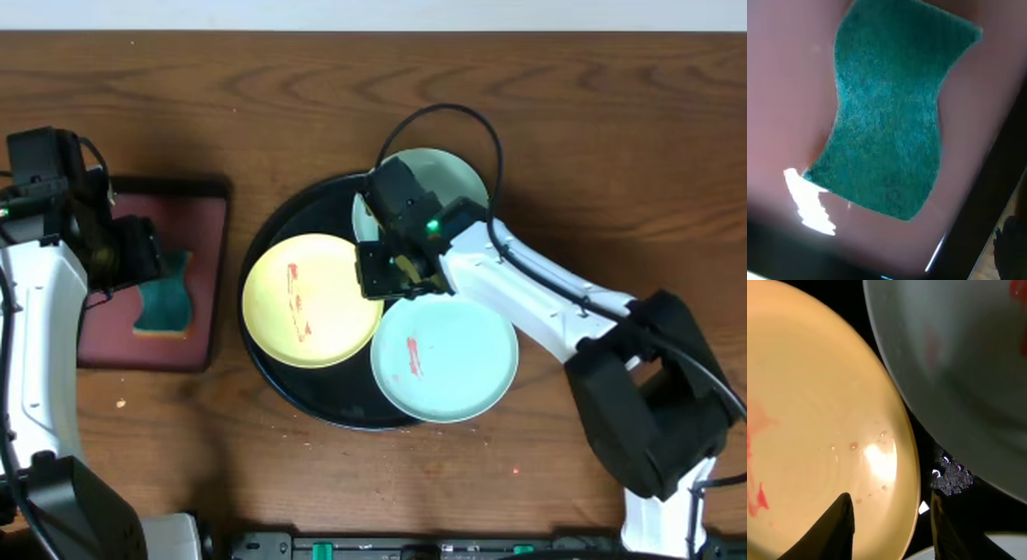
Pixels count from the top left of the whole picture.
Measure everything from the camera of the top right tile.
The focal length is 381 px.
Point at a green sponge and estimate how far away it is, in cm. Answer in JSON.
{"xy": [892, 106], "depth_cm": 20.1}
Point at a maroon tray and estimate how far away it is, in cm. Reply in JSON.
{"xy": [775, 19], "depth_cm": 22.2}
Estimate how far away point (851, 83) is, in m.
0.203
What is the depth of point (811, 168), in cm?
21.1
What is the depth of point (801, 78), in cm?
22.7
